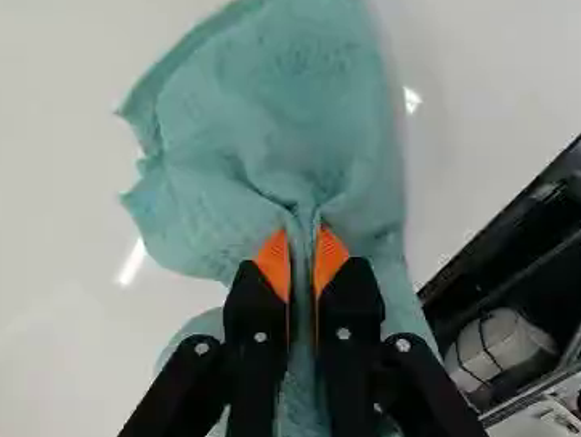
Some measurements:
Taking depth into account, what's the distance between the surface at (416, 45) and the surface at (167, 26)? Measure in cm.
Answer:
approximately 15.5 cm
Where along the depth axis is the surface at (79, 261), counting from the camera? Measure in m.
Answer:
approximately 0.363 m
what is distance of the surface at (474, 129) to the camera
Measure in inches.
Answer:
approximately 7.7 in
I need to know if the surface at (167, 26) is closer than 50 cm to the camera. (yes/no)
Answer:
yes
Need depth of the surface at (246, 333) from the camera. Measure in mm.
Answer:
approximately 131 mm
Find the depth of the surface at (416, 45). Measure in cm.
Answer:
approximately 18.9 cm
